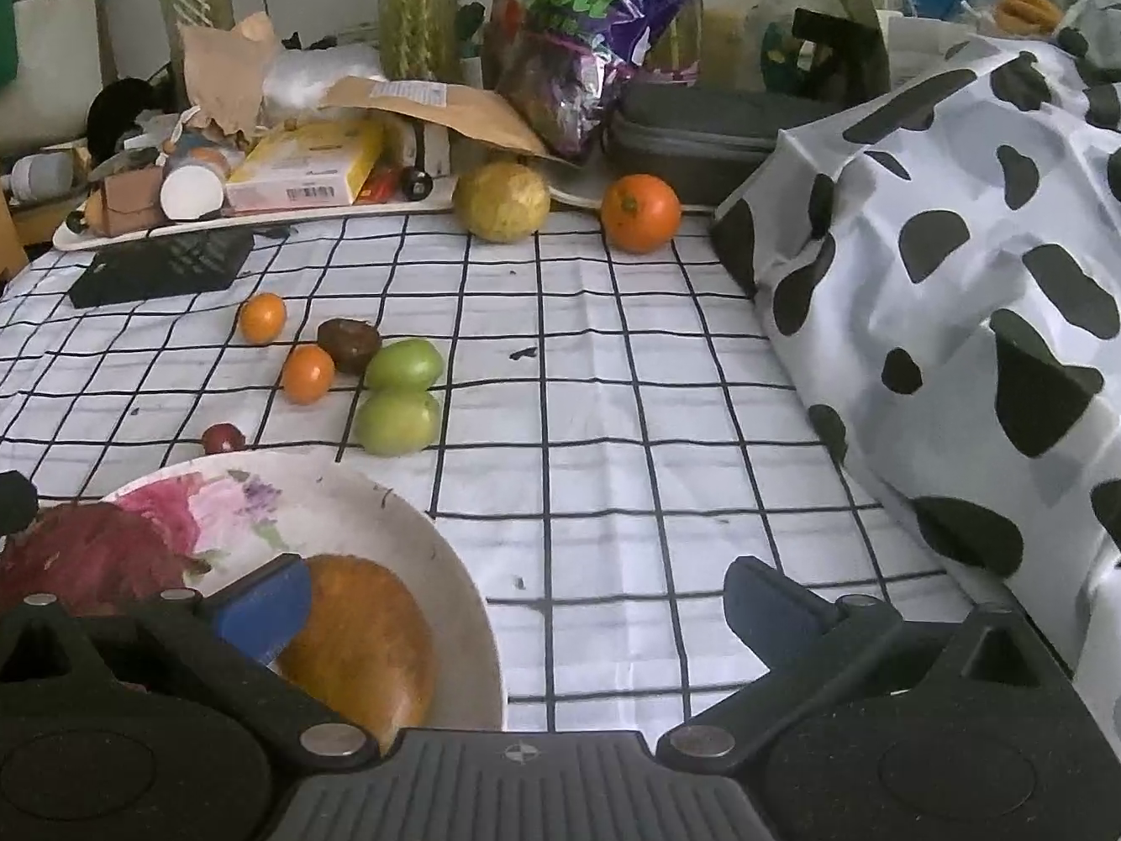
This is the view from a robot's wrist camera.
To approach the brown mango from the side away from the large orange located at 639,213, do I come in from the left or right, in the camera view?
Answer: left
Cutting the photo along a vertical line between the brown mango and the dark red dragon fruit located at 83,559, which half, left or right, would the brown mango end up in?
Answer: right
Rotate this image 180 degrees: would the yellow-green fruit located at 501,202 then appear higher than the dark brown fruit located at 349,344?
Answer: no
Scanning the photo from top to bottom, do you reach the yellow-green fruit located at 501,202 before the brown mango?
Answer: yes
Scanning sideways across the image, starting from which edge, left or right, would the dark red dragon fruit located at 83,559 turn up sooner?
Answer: left
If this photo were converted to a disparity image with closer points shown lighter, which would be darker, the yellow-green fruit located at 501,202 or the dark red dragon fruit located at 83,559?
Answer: the yellow-green fruit
